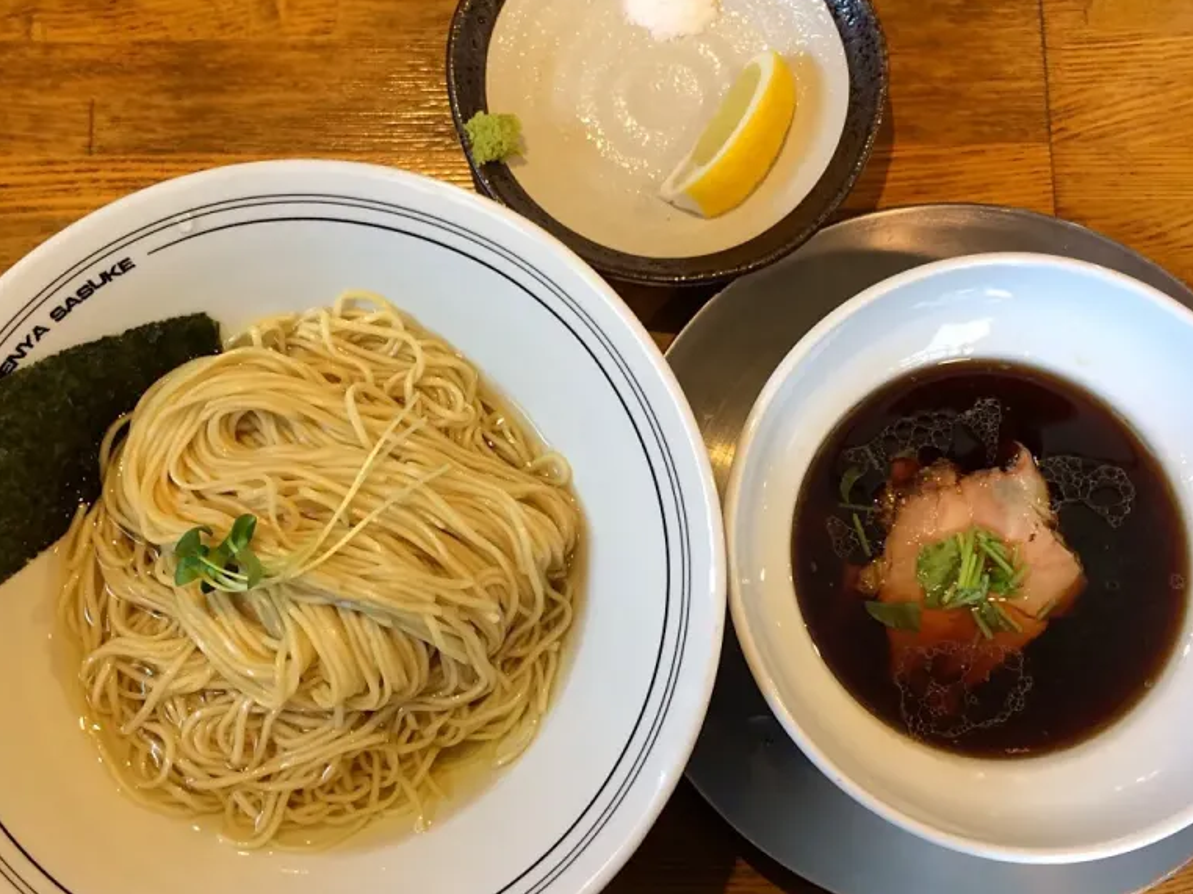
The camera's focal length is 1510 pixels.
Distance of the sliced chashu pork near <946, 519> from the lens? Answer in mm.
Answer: 445mm
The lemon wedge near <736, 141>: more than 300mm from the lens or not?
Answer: yes
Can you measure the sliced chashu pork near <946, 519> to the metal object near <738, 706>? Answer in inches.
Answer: 3.3in
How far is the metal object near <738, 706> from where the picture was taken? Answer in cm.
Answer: 44.5cm
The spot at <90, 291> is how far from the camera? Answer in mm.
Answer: 393mm
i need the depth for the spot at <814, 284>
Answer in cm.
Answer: 46.6cm
